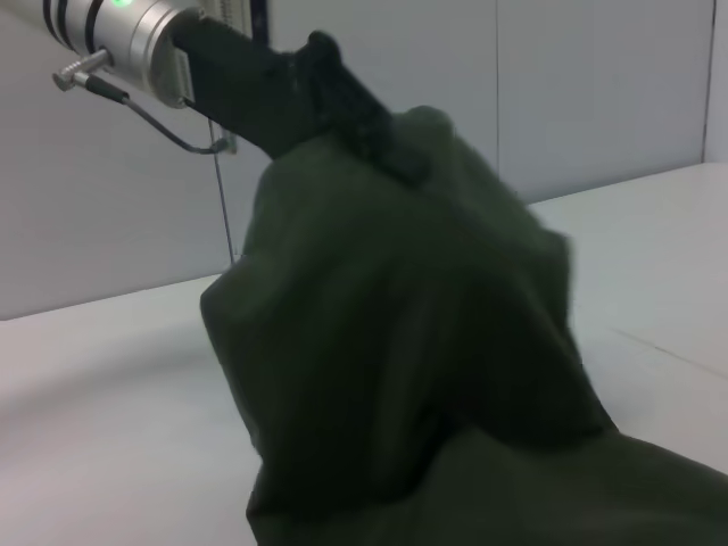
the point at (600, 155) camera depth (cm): 103.0
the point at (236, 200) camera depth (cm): 79.4
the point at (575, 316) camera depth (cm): 59.1
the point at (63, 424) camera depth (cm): 49.2
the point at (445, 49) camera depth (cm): 86.4
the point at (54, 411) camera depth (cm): 51.5
